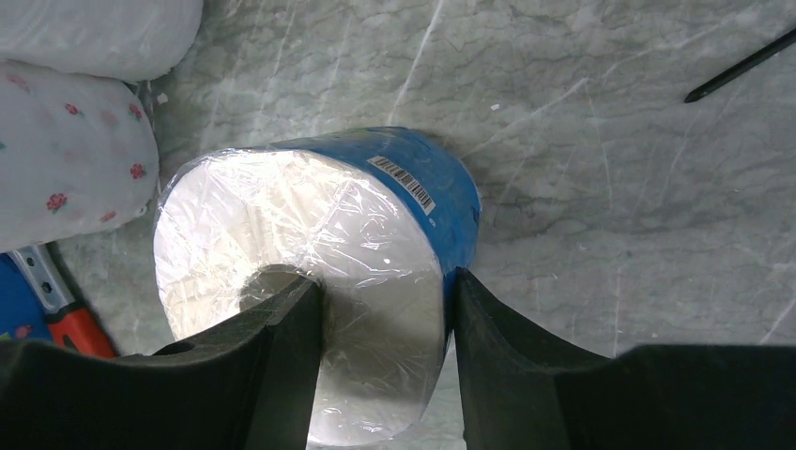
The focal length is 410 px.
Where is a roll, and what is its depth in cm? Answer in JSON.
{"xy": [346, 206], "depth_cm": 11.8}
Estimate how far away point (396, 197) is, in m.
0.12
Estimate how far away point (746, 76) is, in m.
0.19
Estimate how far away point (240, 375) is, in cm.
6.9
